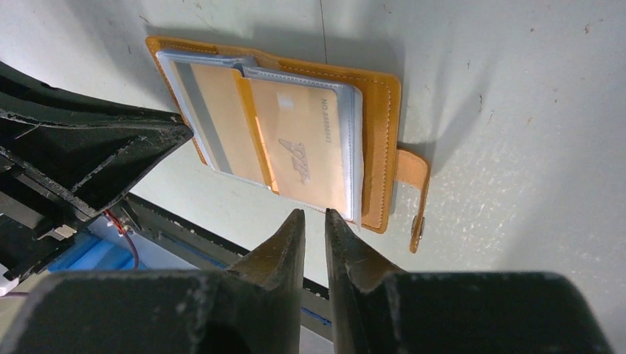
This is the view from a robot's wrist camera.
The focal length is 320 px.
Operator: Give the depth of the spot at pixel 410,45 relative to the camera. (Unit: inches) Answer in JSON.
Robot: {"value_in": 4.8}
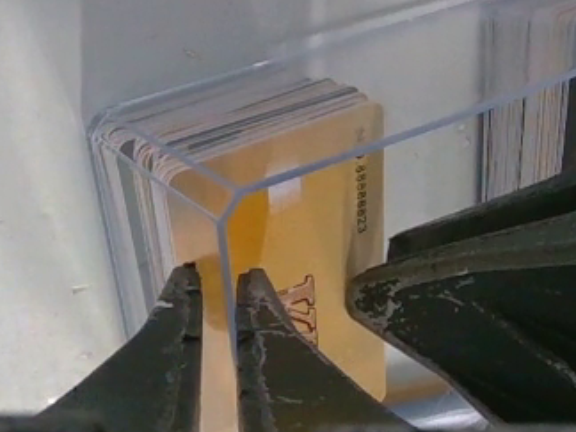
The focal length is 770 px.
Operator: Give the depth of the spot at pixel 159,68 relative to the camera. (Unit: inches) Answer in JSON.
Robot: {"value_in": 7.1}
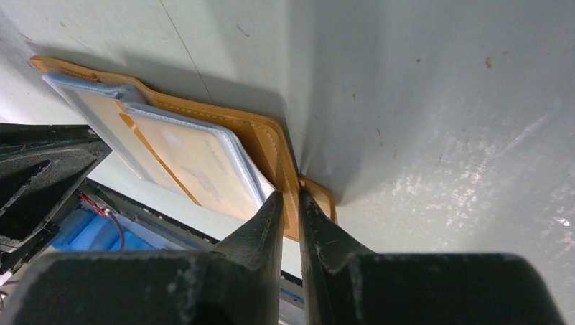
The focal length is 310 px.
Operator: Give the depth of the spot at pixel 409,158 relative to the camera. (Unit: inches) Answer in JSON.
Robot: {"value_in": 3.8}
